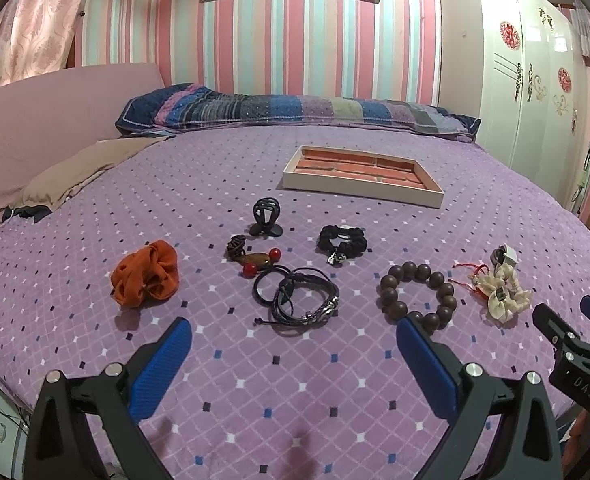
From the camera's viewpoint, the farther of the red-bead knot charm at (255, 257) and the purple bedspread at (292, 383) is the red-bead knot charm.
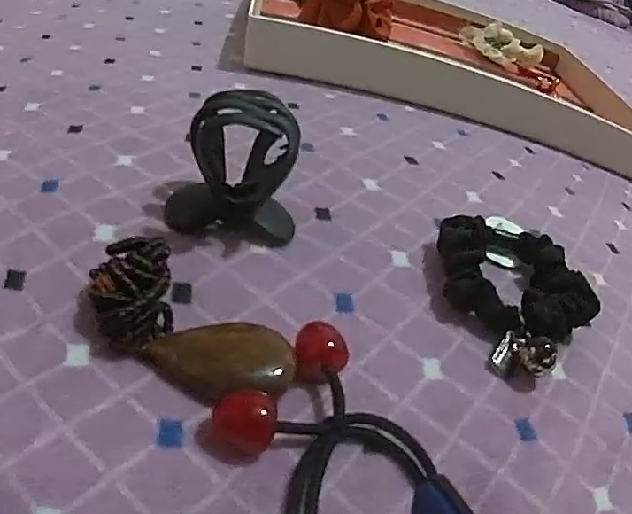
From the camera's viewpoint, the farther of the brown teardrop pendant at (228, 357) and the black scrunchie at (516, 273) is the black scrunchie.
